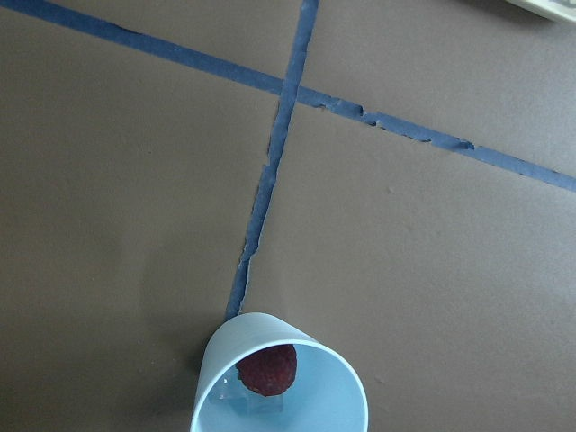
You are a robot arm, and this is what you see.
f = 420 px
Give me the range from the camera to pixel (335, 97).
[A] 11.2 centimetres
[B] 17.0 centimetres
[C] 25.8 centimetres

[C] 25.8 centimetres

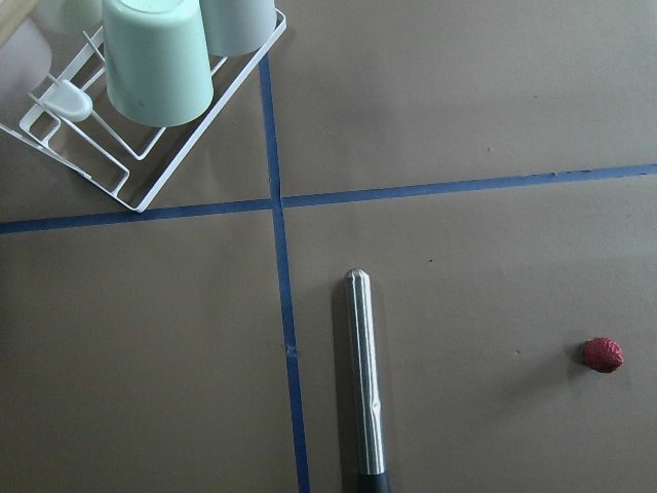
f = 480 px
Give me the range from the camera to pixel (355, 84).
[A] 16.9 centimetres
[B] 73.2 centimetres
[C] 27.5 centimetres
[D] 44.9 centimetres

[D] 44.9 centimetres

